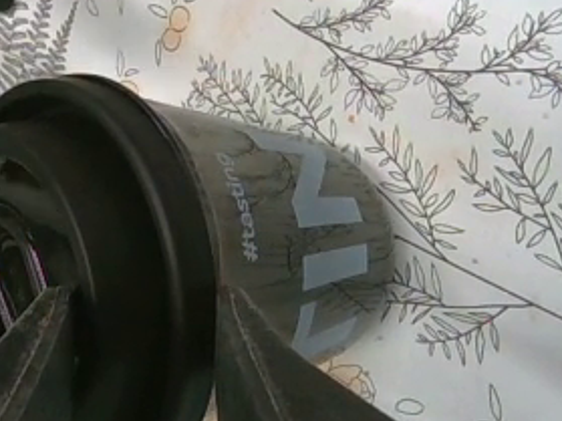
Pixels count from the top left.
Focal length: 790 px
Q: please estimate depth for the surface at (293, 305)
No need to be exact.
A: Maybe 17 centimeters.
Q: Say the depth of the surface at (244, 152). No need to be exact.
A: It's about 18 centimeters away.
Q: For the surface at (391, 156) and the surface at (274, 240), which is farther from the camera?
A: It would be the surface at (391, 156).
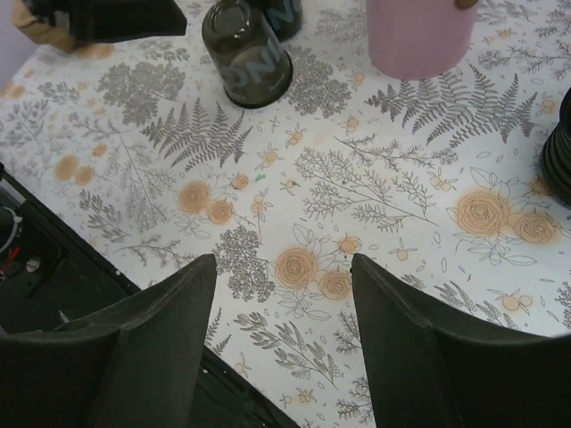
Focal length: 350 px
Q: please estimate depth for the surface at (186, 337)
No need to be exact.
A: Maybe 11 centimeters.
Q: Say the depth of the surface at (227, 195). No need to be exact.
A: It's about 38 centimeters away.
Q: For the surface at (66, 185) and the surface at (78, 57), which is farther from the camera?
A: It would be the surface at (78, 57).
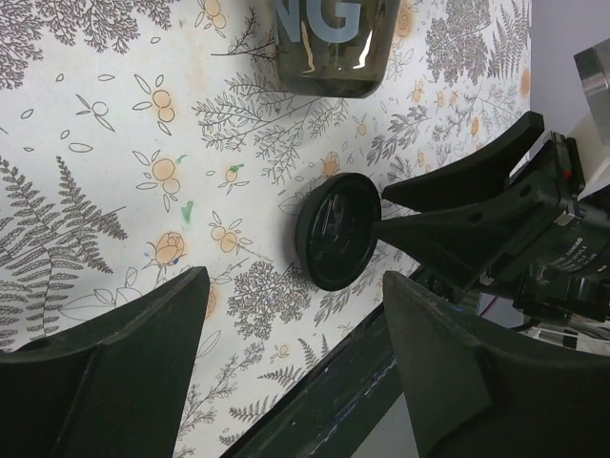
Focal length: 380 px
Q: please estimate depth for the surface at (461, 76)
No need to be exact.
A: Maybe 41 centimeters.
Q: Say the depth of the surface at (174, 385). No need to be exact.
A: It's about 11 centimeters away.
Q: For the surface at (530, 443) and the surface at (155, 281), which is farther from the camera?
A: It would be the surface at (155, 281).
